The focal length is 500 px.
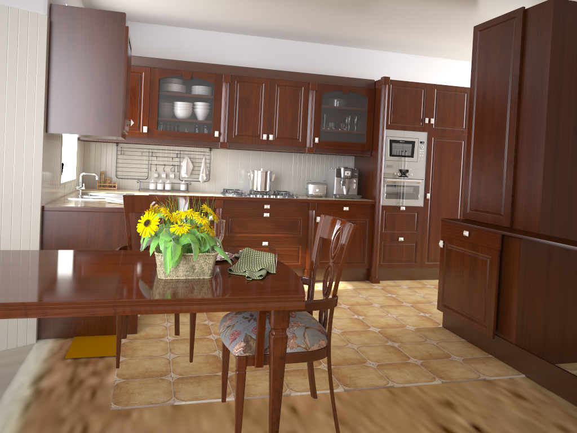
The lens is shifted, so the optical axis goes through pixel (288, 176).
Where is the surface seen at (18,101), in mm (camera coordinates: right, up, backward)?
(-1541, 431, -2847)

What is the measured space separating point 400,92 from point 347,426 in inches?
138

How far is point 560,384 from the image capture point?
8.52ft

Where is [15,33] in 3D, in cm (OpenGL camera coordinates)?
(-154, 81, -282)

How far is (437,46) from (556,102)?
8.06ft

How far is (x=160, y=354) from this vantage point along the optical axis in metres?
2.88

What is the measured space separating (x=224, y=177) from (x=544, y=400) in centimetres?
345

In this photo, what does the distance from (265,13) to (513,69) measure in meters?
2.14

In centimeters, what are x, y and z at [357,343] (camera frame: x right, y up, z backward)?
(45, -108, -323)

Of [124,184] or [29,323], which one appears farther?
[124,184]

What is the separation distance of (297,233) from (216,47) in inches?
80.9

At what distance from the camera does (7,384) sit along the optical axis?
2.45 metres

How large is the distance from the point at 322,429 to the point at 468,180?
2.13m

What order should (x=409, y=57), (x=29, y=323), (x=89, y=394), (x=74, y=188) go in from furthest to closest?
1. (x=409, y=57)
2. (x=74, y=188)
3. (x=29, y=323)
4. (x=89, y=394)

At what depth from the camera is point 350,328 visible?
11.5ft

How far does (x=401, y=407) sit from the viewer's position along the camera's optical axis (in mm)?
2400

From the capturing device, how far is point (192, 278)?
160cm

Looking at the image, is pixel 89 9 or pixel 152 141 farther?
pixel 152 141

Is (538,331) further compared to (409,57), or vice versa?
(409,57)

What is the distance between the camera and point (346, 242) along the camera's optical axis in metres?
1.73

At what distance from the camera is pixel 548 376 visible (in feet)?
8.79

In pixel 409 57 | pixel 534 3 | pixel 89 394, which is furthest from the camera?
pixel 409 57

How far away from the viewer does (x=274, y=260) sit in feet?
6.21
